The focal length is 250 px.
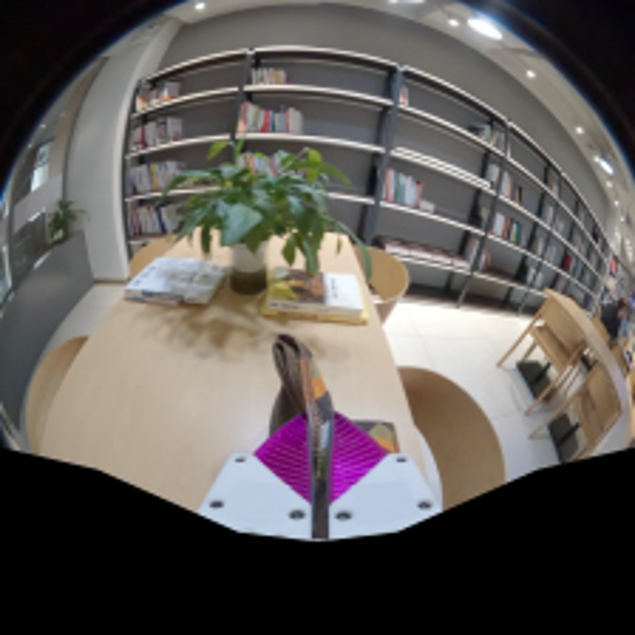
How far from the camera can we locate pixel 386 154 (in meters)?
1.409

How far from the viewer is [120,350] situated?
375 mm

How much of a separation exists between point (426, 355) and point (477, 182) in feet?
4.934

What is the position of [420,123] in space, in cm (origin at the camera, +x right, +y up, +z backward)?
(84.4, 158.6, -141.4)

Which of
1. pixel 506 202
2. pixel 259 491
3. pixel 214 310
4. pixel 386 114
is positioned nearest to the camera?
pixel 259 491

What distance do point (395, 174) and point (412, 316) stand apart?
1178mm

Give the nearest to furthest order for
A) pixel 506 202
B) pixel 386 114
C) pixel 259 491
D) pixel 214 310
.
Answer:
pixel 259 491
pixel 214 310
pixel 386 114
pixel 506 202

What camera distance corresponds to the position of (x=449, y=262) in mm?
1928

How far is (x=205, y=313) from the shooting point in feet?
1.663

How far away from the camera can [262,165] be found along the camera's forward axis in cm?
154.8

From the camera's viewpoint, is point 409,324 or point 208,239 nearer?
point 208,239

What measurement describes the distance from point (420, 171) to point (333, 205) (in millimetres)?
838

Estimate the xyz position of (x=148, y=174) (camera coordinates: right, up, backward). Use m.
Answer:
(-1.436, 1.208, -1.447)

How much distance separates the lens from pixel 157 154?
148.4 cm

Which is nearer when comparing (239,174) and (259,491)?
(259,491)

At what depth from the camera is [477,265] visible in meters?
1.932

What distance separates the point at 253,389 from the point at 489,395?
65.97 inches

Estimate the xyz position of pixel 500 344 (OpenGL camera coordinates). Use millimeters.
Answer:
(1705, -260, -1844)

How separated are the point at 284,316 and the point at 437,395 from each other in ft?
1.238

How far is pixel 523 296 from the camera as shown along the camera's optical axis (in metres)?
2.487

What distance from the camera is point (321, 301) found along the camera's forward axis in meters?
0.531

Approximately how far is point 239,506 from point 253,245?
1.365 ft
